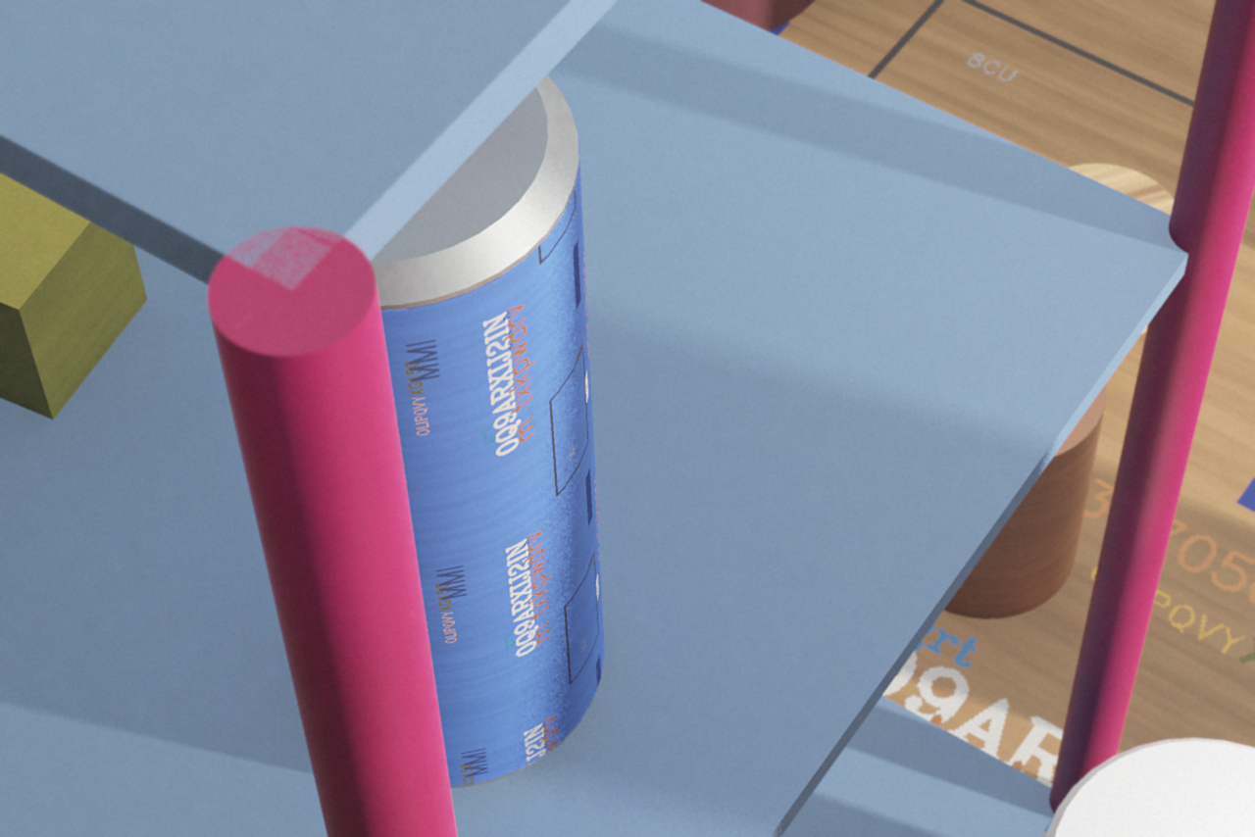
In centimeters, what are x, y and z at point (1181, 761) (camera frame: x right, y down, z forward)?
(12.4, 7.7, 60.8)

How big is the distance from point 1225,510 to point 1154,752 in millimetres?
176

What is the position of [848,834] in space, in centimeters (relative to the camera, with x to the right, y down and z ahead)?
(5.7, 10.8, 70.4)

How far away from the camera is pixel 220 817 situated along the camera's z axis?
45.5cm

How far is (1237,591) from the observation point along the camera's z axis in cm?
75.4

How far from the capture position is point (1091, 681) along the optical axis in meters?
0.651

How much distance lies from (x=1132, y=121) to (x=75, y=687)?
48.8cm

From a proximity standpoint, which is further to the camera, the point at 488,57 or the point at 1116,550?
the point at 1116,550

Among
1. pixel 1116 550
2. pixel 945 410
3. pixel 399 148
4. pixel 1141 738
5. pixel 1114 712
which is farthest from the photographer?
pixel 1141 738

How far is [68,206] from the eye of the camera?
24.3 centimetres

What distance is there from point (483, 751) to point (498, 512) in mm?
64

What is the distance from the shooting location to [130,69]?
246 mm

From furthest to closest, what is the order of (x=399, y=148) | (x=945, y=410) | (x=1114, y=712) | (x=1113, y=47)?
(x=1113, y=47) > (x=1114, y=712) > (x=945, y=410) > (x=399, y=148)

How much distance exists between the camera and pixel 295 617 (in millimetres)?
259

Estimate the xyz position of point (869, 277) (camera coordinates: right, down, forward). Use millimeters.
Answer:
(47, -27, 523)

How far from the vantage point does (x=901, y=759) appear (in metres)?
0.717

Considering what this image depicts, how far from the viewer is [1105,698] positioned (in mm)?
654

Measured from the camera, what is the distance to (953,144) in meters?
0.544

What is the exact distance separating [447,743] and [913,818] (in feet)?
0.949

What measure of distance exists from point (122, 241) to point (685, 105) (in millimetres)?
119

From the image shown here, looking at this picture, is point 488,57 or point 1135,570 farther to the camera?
point 1135,570

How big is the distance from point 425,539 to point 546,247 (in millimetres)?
56

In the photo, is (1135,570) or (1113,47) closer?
(1135,570)
